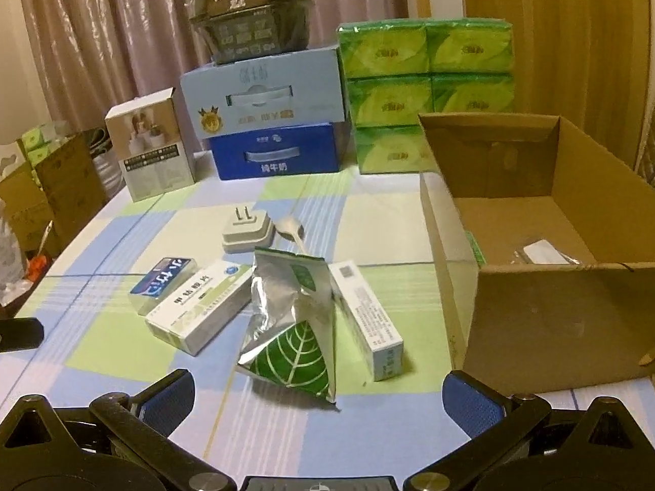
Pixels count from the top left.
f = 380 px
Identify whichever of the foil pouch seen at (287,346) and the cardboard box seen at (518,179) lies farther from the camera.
The cardboard box sits farther back.

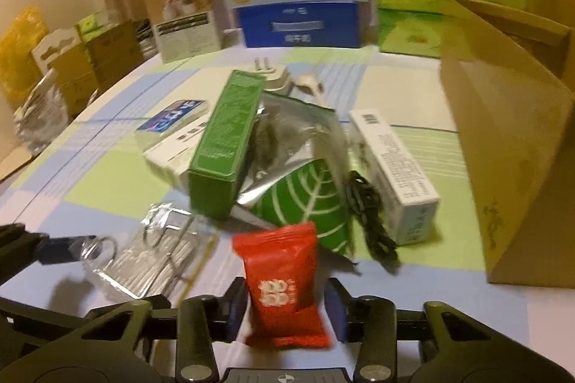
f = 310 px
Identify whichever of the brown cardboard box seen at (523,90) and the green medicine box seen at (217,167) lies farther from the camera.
The green medicine box sits farther back.

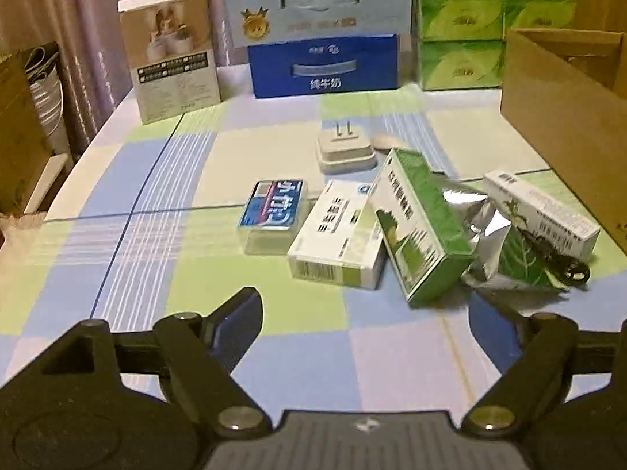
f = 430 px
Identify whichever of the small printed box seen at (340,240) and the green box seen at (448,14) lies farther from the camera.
The green box sits farther back.

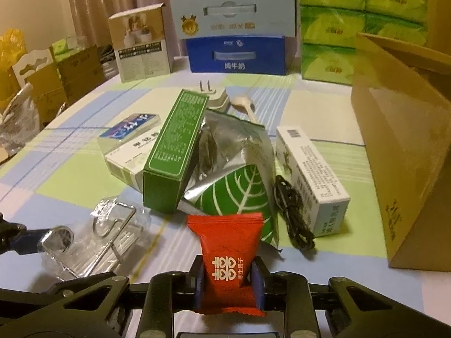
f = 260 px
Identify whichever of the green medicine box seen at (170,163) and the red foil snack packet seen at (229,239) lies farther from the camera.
The green medicine box sits farther back.

